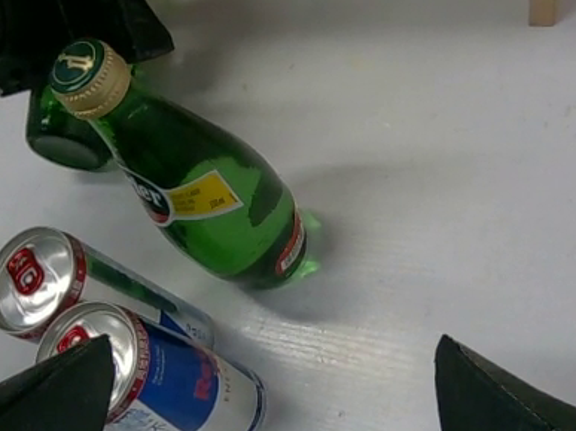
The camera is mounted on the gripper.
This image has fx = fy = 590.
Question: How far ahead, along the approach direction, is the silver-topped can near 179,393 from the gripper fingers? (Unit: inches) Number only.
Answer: 1.8

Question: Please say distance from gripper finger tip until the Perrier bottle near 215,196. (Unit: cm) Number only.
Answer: 13.8

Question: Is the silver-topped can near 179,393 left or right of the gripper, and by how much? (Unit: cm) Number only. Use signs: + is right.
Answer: -4.4

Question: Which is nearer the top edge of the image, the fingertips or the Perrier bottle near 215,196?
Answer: the Perrier bottle near 215,196

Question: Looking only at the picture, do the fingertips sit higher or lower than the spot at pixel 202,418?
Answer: higher

